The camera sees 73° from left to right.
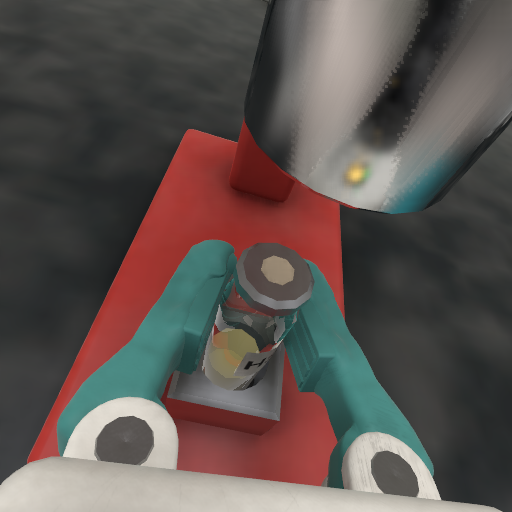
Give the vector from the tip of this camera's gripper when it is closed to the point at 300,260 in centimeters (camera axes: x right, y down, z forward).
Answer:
(1.3, -0.6, -3.0)

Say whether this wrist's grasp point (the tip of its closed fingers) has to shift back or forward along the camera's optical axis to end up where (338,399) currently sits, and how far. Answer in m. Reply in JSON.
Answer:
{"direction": "back", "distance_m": 0.037}

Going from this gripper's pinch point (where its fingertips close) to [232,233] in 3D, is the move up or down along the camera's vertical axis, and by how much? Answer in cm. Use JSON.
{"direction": "up", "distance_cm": 2.0}

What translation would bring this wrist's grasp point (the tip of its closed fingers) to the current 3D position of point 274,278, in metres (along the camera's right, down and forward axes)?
(0.006, -0.001, -0.037)

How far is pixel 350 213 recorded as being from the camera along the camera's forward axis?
0.267 m

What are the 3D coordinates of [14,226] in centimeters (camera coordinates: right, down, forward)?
(-13.0, -1.6, 18.7)

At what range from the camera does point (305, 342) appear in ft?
0.311

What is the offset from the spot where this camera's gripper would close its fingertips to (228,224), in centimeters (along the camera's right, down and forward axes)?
(-1.5, -2.5, 8.0)

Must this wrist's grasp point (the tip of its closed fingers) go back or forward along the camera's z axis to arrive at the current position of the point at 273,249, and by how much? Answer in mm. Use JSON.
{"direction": "back", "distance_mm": 31}

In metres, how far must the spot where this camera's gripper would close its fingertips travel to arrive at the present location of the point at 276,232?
0.089

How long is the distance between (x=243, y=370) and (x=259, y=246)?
4.4 cm

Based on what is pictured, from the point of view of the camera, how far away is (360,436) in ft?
0.234

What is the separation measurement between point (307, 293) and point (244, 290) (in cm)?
1.6

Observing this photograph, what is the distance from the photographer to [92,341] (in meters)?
0.143

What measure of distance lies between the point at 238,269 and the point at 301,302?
0.018 metres

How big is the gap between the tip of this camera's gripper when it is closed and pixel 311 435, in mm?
73

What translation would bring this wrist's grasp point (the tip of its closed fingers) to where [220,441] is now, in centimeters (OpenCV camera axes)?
(-1.3, 6.4, 0.9)

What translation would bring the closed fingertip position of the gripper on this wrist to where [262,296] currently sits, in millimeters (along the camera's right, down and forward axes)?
(3, 3, -40)

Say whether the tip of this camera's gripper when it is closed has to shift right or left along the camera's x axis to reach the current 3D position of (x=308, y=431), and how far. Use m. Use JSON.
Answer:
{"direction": "right", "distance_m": 0.023}

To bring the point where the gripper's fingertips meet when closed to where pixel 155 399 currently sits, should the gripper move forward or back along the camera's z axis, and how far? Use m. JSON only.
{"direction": "back", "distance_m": 0.052}
